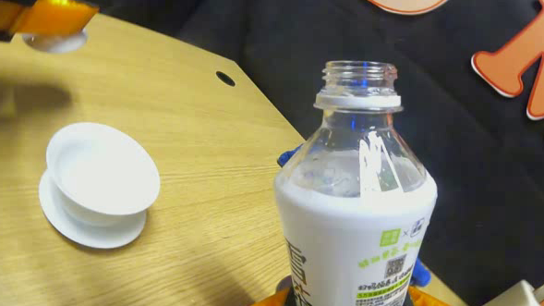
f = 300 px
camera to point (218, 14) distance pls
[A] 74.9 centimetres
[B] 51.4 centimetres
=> [A]
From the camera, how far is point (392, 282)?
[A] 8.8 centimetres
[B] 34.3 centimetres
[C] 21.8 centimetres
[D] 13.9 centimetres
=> [A]
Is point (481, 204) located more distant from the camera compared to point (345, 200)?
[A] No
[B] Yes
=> [B]
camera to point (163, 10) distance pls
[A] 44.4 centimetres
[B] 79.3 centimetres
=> [B]
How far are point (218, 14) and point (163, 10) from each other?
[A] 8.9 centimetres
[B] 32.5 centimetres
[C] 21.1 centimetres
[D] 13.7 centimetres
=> [C]
